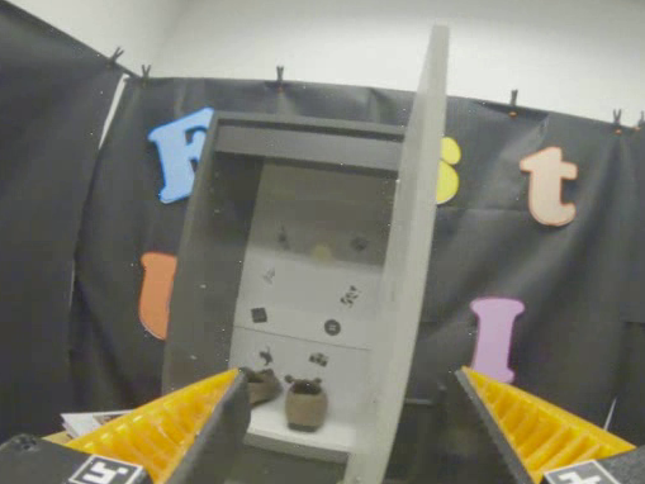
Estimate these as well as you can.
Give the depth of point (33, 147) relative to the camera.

39 inches.

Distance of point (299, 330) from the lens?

35 inches.

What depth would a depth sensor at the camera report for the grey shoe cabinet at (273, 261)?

37 inches.

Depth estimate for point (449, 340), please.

42 inches.

